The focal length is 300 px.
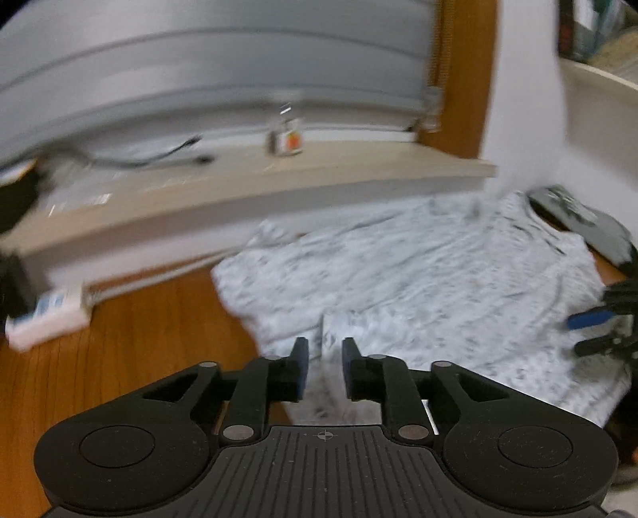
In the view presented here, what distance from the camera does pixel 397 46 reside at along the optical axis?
0.378 meters

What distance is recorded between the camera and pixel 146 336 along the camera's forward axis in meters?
0.249

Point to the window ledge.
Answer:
[279,179]

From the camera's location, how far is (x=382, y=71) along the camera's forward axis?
0.399m

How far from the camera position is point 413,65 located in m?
0.412

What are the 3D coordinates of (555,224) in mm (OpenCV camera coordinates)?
(597, -128, 598)

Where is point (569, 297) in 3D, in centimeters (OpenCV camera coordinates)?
(36.4, 3.5, 33.4)

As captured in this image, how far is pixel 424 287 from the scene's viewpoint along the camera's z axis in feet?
1.075

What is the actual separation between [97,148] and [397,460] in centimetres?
43.4

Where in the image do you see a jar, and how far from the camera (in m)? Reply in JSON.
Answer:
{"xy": [285, 138], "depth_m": 0.350}

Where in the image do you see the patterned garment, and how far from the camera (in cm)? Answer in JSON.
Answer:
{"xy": [419, 279], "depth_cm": 33.5}

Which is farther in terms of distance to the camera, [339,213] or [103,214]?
[339,213]

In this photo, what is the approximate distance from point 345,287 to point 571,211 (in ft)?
2.357

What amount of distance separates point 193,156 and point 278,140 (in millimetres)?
112

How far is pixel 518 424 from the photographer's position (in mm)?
51

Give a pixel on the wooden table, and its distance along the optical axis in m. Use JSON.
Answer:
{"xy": [132, 359], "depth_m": 0.225}

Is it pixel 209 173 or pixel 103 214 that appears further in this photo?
pixel 209 173

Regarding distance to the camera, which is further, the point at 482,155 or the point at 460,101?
the point at 482,155

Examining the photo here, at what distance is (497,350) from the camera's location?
0.851ft

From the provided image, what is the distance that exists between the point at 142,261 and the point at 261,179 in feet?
0.607

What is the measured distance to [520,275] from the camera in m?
0.369
